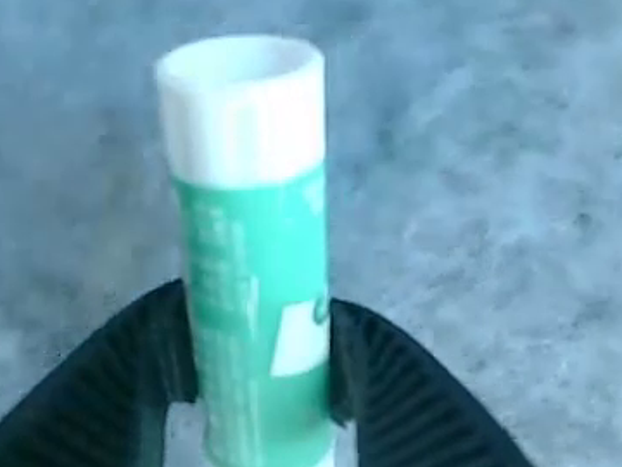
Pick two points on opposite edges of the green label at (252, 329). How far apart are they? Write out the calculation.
Physical span ≈ 1.9 cm
Edges: (193, 335), (327, 322)
Span in the image = √((327 − 193)² + (335 − 322)²) = 135 px
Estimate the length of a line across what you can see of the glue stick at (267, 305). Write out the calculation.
Physical span ≈ 2.0 cm
Edges: (188, 308), (326, 304)
Span in the image = √((326 − 188)² + (308 − 304)²) = 138 px
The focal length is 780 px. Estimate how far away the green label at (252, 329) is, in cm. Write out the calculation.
Depth = focal length × physical span ÷ span in the image = 780 × 1.9 ÷ 135 = 11.0 cm
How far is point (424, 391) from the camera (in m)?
0.102
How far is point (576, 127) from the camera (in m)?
0.136
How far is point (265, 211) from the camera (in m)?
0.100
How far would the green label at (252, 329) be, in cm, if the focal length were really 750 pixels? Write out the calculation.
Depth = focal length × physical span ÷ span in the image = 750 × 1.9 ÷ 135 = 10.6 cm
